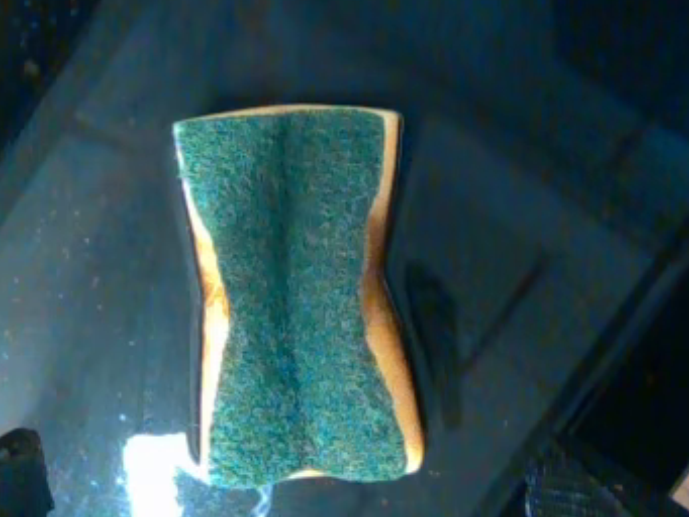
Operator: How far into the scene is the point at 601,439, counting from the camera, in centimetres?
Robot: I'd say 17.7 cm.
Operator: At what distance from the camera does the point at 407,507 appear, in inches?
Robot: I'd say 7.3 in.
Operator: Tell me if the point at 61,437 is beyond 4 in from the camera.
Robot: Yep.
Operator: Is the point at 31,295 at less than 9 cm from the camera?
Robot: Nope.
